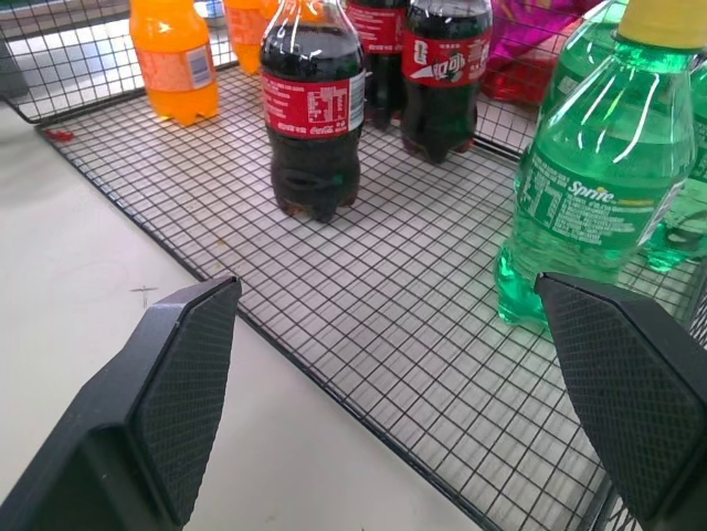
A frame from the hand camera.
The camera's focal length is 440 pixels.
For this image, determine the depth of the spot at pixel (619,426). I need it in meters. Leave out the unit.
0.073
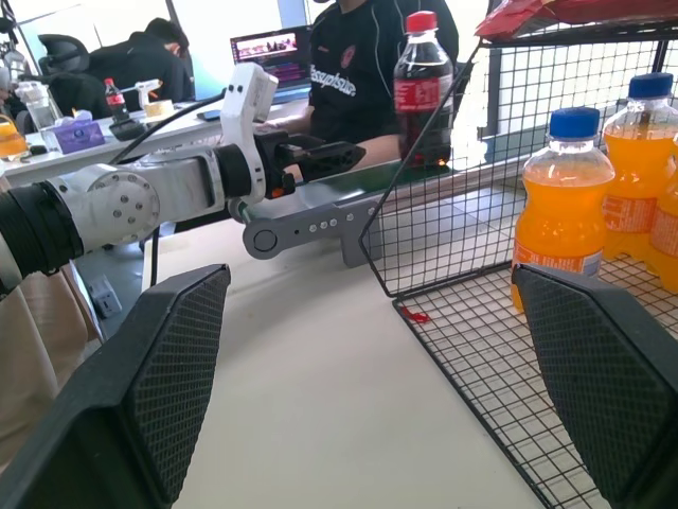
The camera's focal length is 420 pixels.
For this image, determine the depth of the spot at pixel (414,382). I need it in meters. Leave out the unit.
0.298
